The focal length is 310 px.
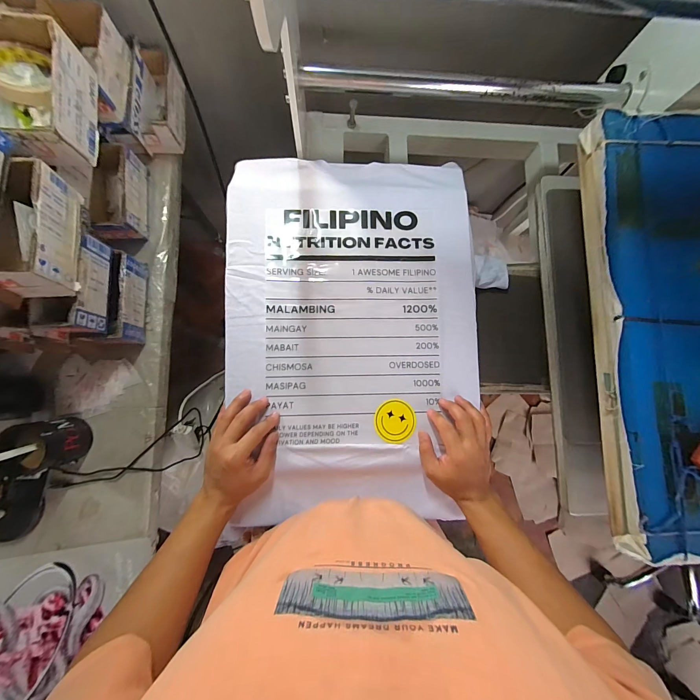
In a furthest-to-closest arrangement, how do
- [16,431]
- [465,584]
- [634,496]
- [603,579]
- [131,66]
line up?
1. [603,579]
2. [131,66]
3. [16,431]
4. [634,496]
5. [465,584]

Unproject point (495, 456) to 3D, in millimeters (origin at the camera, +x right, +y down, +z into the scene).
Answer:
(665, 487, 1423)

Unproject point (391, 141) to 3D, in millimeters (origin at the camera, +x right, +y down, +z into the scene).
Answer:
(89, -454, 677)

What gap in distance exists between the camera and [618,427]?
0.412 meters

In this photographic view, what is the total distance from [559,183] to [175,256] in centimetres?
75.9

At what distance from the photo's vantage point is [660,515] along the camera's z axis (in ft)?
1.233

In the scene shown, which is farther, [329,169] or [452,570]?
[329,169]

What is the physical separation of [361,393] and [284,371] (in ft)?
0.408

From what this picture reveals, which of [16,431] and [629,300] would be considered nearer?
[629,300]

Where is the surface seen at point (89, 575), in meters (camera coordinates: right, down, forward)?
(-0.465, 0.404, 0.555)

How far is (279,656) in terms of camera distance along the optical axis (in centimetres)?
19.5

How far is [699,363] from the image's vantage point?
0.403 m

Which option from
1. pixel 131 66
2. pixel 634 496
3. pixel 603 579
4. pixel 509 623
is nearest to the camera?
pixel 509 623

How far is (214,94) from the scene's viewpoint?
2.116 ft

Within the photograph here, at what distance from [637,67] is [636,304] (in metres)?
0.439

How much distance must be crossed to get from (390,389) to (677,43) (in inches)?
25.96

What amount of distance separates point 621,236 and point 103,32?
0.861 metres

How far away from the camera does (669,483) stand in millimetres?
382

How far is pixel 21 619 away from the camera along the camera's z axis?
54.2 centimetres

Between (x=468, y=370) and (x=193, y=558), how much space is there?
465 mm

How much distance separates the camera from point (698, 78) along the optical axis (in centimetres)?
43.2

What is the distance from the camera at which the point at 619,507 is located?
1.355 feet

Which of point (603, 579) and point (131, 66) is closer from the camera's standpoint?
point (131, 66)
